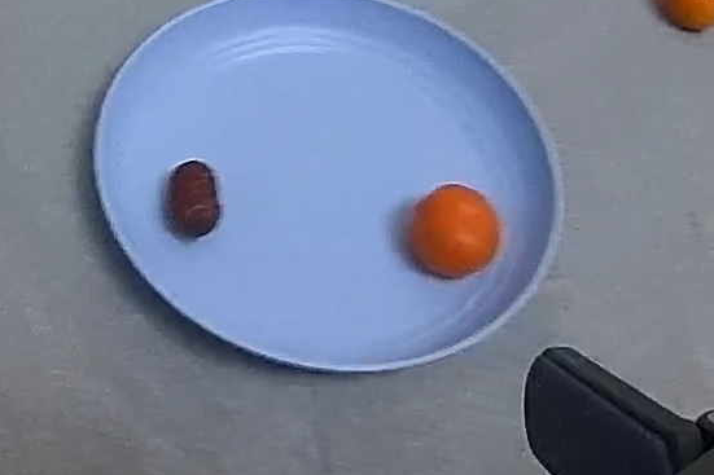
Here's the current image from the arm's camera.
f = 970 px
Prompt: which is smaller irl, the light blue plate at <324, 62> or the small orange at <454, 231>
Response: The small orange.

Prompt: Pretend the robot grabs the light blue plate at <324, 62> and brings it to the small orange at <454, 231>. Does the gripper carry it left or right in the frame?
Response: Right.

Prompt: To reach the dark red date, which way would the small orange at <454, 231> need to slide across the image, right or left?
Response: Left.

Prompt: Say whether the dark red date appears up or down from the light blue plate at <324, 62> in the image.
Response: Down.

Prompt: The light blue plate at <324, 62> won't move. To reach it, does the small orange at <454, 231> go up or down in the image?
Response: Up.

